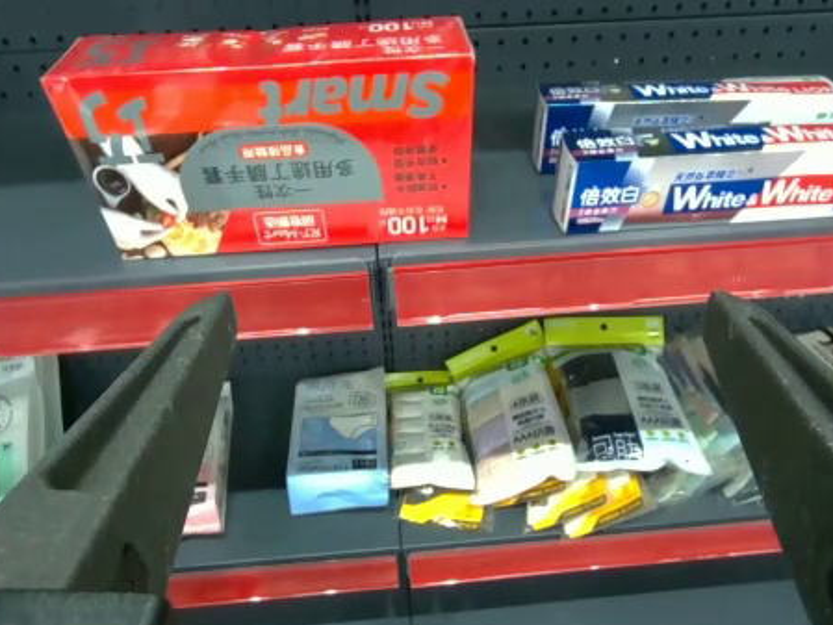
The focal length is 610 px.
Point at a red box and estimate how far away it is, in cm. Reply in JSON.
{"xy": [264, 138], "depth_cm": 35.3}
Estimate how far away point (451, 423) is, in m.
0.788
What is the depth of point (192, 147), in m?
0.353
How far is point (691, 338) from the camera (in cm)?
86.0
